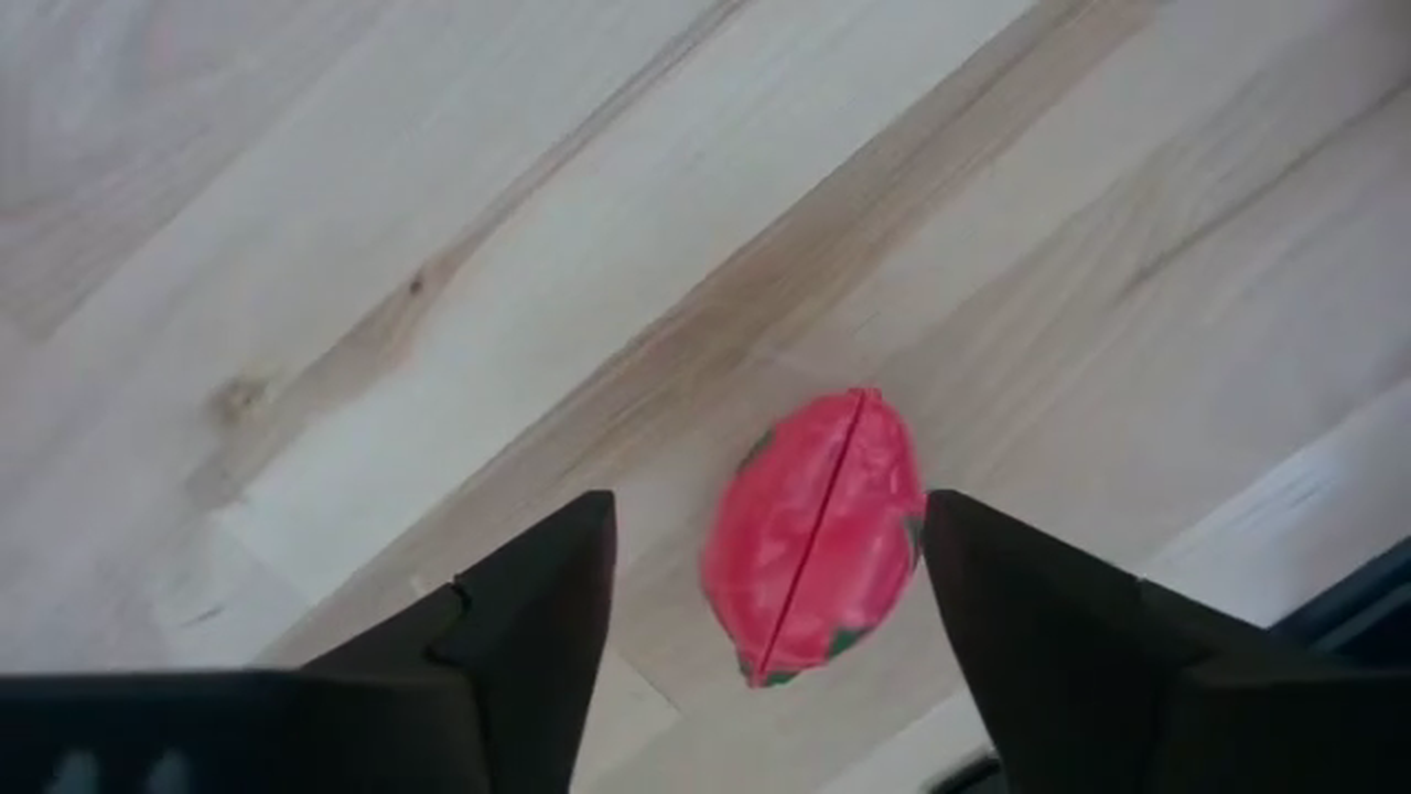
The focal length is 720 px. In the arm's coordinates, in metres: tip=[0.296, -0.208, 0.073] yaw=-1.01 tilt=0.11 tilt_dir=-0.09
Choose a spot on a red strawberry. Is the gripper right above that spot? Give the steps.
Red strawberry: pixel (814, 537)
Spot straight below the gripper: (730, 398)
Gap right in the image ≈ 0.014 m
Gap up in the image ≈ -0.019 m
Image right, in the arm's axes = (cos(yaw), sin(yaw)) = (cos(-1.01), sin(-1.01)) = (0.532, -0.847)
Image up, in the arm's axes = (-sin(yaw), cos(yaw)) = (0.847, 0.532)
Move = gap right · image right + gap up · image up = 0.014 · (0.532, -0.847) + (-0.019) · (0.847, 0.532) = (-0.009, -0.022) m
New position = tip + move = (0.296, -0.208) + (-0.009, -0.022) = (0.287, -0.230) m
Distance to move = √((-0.009)² + (-0.022)²) = 0.024 m
Lined up (within 0.02 m)? 0.024 ≥ 0.02, so no
